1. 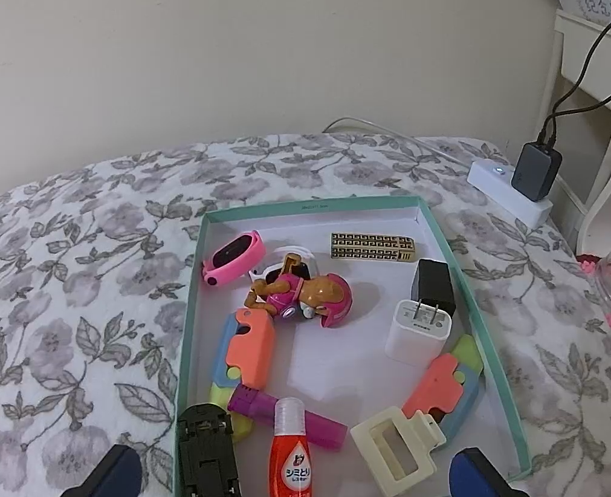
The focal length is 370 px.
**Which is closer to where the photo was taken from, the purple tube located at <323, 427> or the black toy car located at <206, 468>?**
The black toy car is nearer.

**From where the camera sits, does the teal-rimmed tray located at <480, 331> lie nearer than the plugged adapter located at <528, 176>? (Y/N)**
Y

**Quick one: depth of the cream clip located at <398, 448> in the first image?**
Close to 0.194 metres.

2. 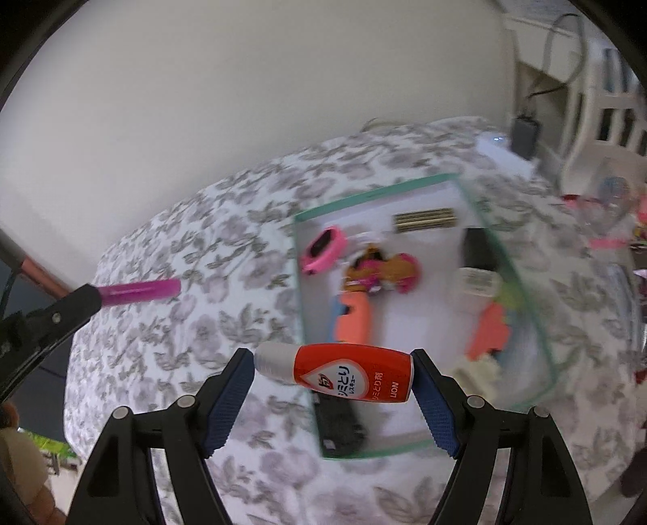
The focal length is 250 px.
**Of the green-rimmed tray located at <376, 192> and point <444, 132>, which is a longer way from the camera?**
I'd go with point <444, 132>.

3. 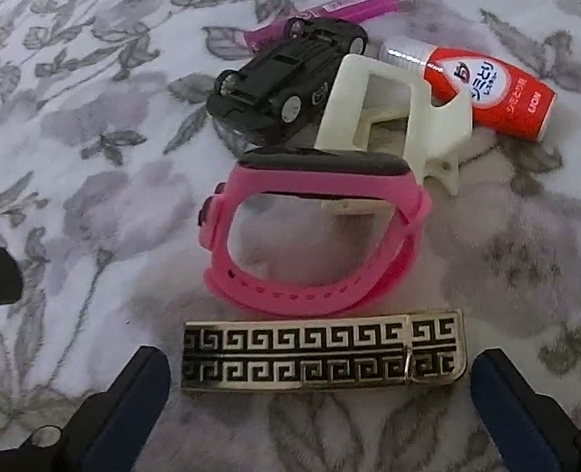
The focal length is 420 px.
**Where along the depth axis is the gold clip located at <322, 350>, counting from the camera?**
The gold clip located at <322, 350> sits about 0.109 metres away.

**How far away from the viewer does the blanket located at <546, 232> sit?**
Maybe 0.124 metres.

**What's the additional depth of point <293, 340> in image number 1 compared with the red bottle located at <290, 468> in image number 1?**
My estimate is 0.102 metres.

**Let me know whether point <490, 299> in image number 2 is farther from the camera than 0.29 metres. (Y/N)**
N

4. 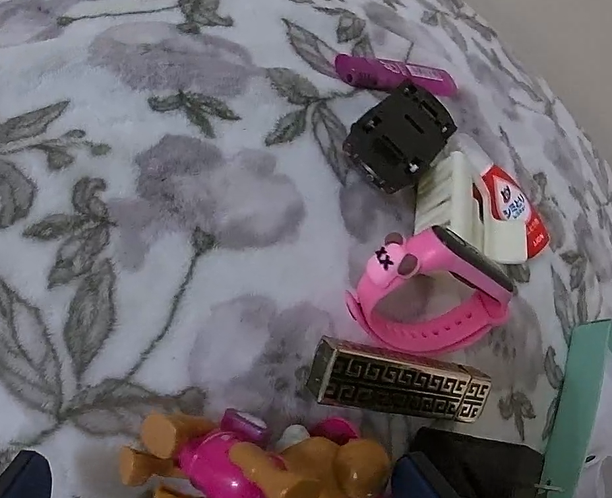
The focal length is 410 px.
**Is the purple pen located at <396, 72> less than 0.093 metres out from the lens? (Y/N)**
N

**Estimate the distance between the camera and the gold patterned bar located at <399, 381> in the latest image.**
Around 0.136 metres.

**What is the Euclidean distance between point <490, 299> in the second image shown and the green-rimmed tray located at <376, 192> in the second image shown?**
~0.198 metres

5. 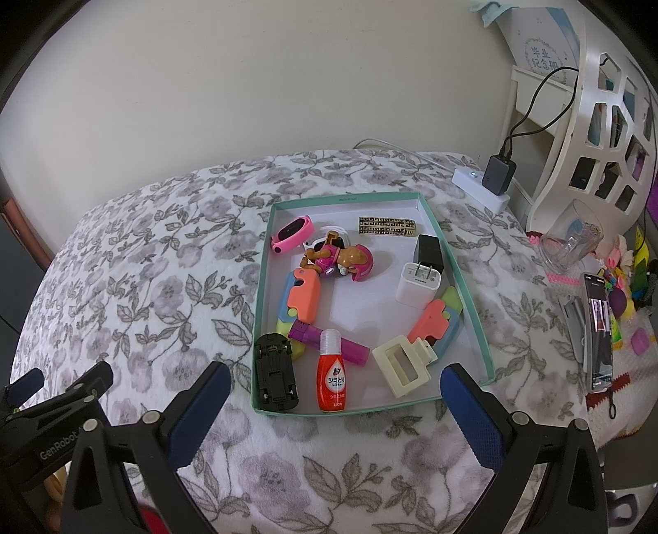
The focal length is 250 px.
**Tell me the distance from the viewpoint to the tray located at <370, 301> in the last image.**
It's 0.285 metres away.

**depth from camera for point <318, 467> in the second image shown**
Close to 0.197 metres.

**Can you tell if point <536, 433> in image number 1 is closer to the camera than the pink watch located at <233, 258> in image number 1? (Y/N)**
Y

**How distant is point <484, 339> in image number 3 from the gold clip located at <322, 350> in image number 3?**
0.050 metres or so.

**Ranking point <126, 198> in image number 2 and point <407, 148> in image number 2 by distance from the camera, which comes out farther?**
Point <126, 198> in image number 2 is further.

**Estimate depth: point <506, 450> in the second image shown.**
Its depth is about 0.148 metres.

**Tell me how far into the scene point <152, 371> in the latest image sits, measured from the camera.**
The depth is 0.247 metres.

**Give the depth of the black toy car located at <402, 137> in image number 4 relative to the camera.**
Its depth is about 0.167 metres.

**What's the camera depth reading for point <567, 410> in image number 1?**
0.229 metres or so.

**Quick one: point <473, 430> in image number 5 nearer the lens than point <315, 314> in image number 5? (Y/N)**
Y

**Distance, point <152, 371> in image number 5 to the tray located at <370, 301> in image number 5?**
That's roughly 0.287 metres.

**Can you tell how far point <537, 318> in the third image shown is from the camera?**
Its depth is about 0.113 metres.

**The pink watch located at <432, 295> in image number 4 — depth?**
Roughly 0.176 metres from the viewpoint.

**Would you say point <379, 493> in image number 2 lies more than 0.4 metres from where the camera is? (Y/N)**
N

